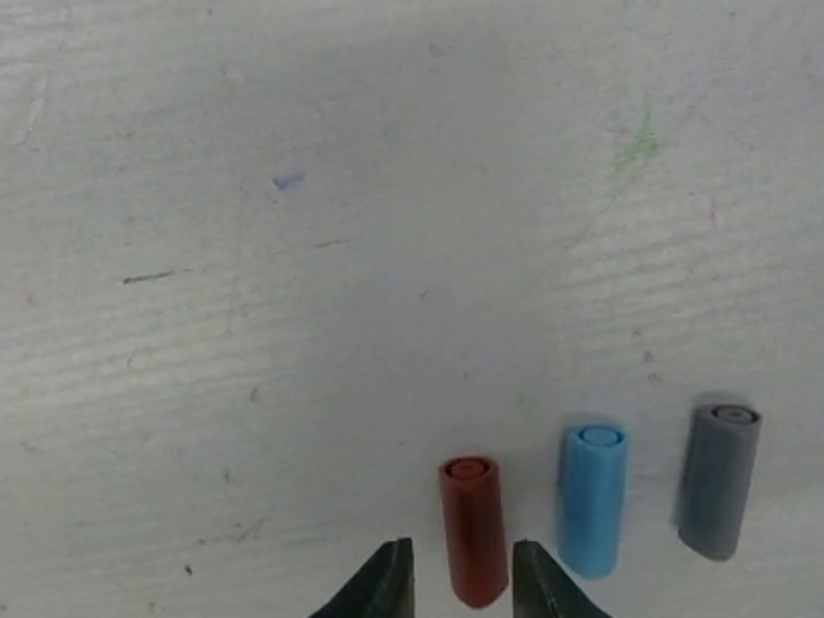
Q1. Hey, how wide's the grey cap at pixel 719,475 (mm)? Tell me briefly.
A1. For the grey cap at pixel 719,475, the width is 13 mm.

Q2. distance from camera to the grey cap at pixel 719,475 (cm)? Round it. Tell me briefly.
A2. In this image, the depth of the grey cap at pixel 719,475 is roughly 16 cm.

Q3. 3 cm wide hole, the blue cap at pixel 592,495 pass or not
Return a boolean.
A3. true

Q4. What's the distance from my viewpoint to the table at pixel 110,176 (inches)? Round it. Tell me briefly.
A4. From the lens, the table at pixel 110,176 is about 6 in away.

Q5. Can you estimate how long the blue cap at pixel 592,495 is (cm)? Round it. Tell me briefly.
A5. Lengthwise, the blue cap at pixel 592,495 comes in at around 3 cm.

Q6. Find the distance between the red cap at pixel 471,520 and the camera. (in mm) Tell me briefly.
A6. The red cap at pixel 471,520 is at a depth of 162 mm.

